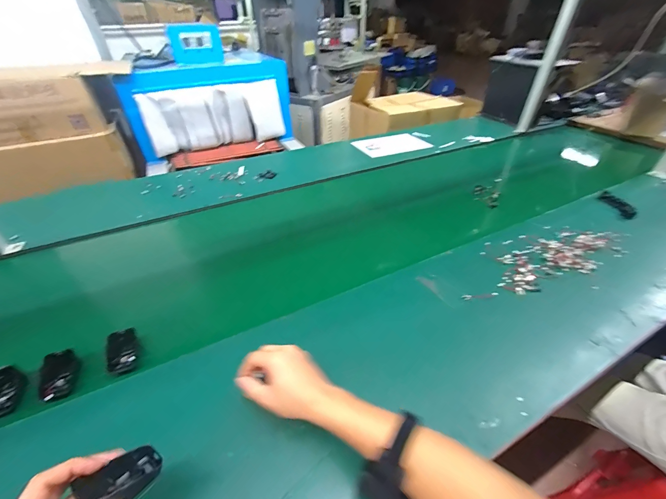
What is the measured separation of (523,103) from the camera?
1447 mm

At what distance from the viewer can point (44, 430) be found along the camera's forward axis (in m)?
0.413

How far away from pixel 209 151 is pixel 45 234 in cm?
96.5

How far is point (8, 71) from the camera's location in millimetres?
1139

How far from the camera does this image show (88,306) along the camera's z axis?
0.638 meters

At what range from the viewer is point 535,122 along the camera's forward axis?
1.585 m

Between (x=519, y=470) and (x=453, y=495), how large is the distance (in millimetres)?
1587

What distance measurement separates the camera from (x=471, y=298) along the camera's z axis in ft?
2.008

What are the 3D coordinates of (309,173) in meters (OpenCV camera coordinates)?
(-0.093, -0.299, 1.158)

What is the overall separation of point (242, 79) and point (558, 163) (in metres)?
1.797

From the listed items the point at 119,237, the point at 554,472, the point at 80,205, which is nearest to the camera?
the point at 119,237

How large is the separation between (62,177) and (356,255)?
124.2cm

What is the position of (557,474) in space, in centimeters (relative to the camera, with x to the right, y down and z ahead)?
(88.6, 89.0, 116.1)

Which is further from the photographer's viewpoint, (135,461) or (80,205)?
(80,205)

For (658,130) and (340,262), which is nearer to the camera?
(340,262)

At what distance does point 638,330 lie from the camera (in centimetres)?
56.0

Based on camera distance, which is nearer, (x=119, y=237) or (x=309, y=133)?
(x=119, y=237)

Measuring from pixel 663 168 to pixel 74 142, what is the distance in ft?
7.460

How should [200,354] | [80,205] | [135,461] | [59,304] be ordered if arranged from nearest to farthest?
[135,461] → [200,354] → [59,304] → [80,205]

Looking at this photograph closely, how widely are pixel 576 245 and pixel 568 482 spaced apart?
0.971 m

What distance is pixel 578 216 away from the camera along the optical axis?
857 mm

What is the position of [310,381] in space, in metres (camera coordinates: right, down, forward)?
(-0.028, 0.167, 0.370)

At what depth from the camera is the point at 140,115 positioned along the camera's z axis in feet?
4.421
